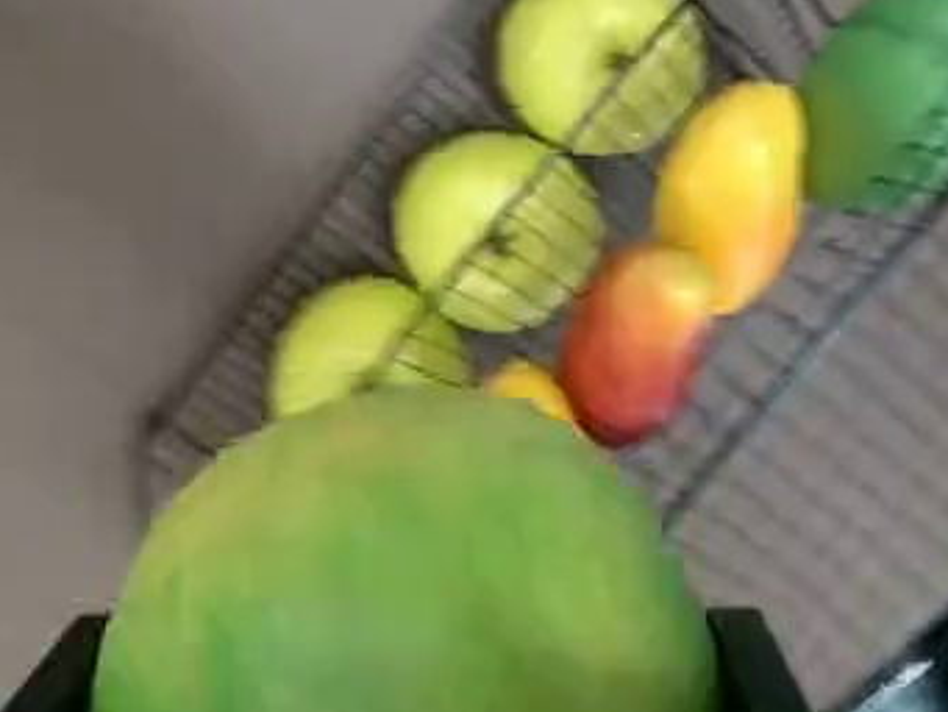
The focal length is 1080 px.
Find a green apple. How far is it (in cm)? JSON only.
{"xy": [499, 226], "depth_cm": 56.2}
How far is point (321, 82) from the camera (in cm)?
63.7
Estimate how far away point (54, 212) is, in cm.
62.7
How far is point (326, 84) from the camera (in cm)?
63.8
